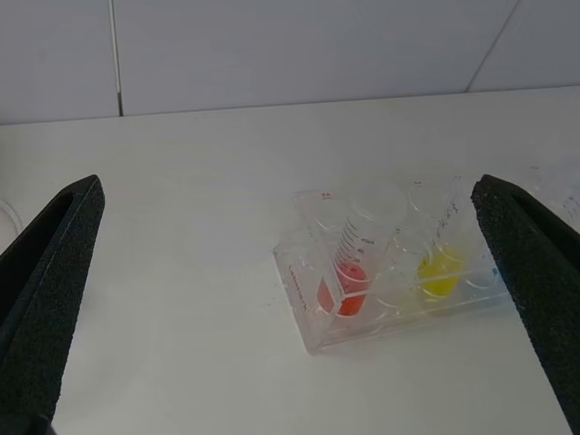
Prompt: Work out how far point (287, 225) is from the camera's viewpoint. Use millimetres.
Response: 394 mm.

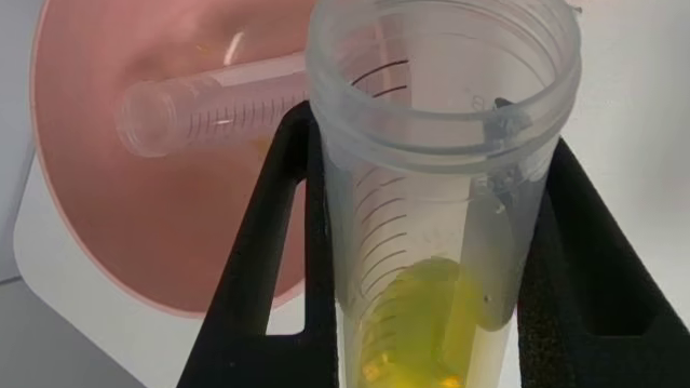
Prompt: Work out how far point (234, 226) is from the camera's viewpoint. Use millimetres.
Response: 290 mm.

